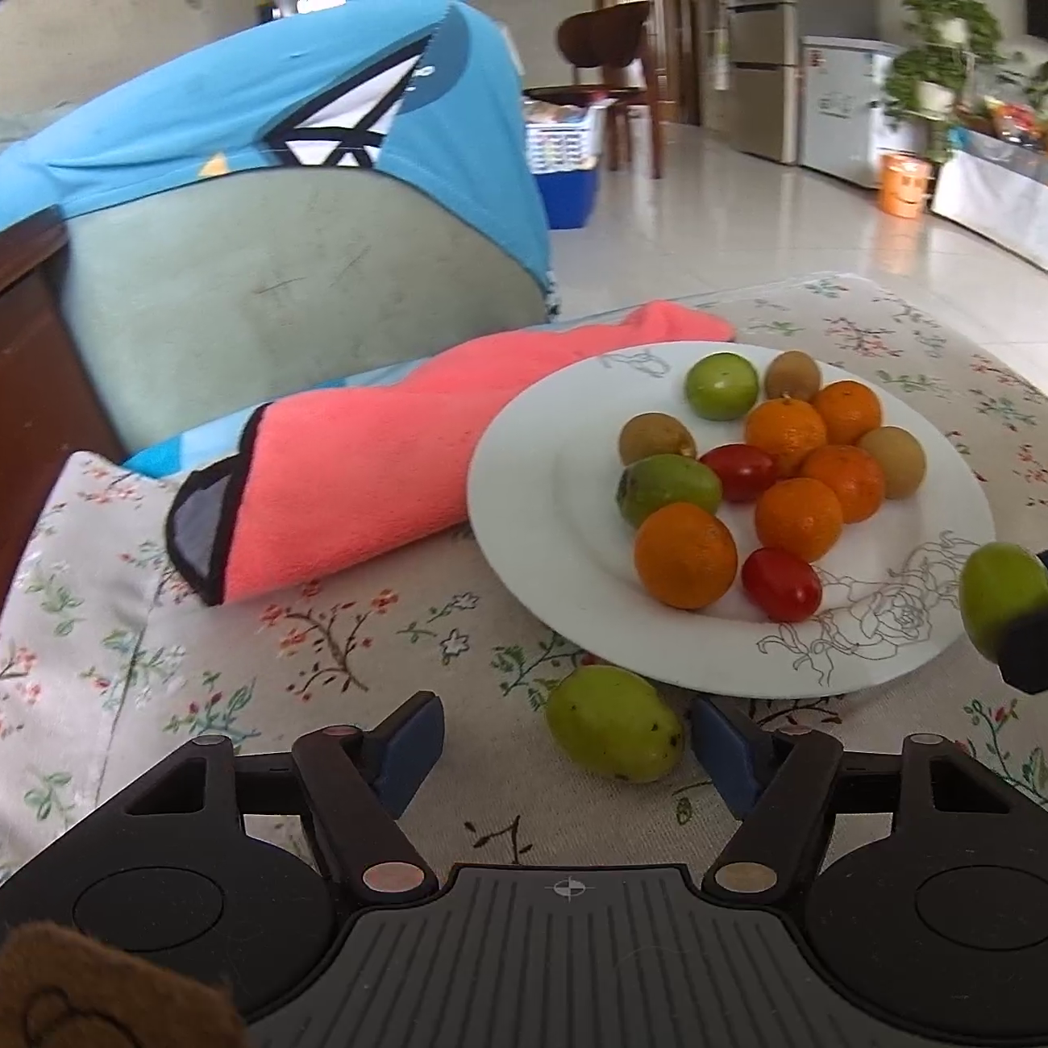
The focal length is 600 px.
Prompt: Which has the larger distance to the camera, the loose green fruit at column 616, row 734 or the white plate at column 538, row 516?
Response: The white plate lies farther out.

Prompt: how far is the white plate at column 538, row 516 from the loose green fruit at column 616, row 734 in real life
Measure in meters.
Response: ~0.093 m

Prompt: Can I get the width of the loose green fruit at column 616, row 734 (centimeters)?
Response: Maybe 3.5 cm.

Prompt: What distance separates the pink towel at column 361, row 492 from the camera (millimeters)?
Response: Approximately 219 mm.

